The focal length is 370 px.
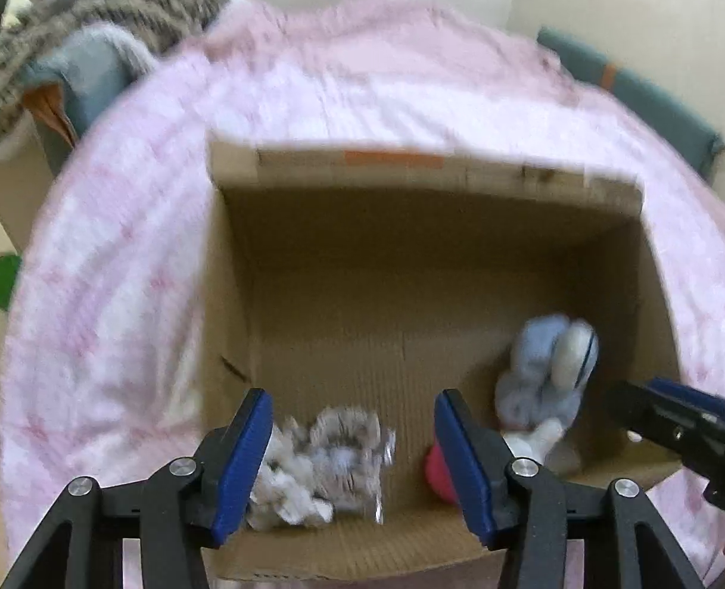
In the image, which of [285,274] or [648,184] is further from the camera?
[648,184]

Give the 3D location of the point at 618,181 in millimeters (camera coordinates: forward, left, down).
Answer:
(234, -207, -92)

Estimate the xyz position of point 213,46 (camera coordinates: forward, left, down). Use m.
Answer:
(0.629, 0.326, -0.552)

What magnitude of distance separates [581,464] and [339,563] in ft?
0.68

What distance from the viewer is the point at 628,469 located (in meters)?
0.18

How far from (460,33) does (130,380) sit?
1387mm

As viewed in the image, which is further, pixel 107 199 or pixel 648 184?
pixel 648 184

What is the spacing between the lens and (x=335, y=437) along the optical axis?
0.21 meters

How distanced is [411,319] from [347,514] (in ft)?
0.47

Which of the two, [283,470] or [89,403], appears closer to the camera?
[283,470]

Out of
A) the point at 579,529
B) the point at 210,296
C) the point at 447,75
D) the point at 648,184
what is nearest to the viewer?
the point at 579,529

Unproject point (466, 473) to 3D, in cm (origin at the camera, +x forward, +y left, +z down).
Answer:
(8.2, -2.7, 4.5)

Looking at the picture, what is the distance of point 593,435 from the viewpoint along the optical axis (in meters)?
0.24

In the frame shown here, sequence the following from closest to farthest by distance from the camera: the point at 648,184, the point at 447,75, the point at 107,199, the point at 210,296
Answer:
1. the point at 210,296
2. the point at 107,199
3. the point at 648,184
4. the point at 447,75

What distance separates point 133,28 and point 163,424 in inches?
23.51

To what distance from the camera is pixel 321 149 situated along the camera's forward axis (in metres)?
0.34

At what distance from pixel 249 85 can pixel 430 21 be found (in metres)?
0.95

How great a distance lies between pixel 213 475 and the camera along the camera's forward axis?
0.07 meters

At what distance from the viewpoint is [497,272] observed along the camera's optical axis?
0.940 feet

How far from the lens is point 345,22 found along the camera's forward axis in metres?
1.06

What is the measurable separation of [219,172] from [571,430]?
0.30m

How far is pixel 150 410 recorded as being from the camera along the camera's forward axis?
0.748 ft

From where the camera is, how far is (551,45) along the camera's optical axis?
43.07 inches
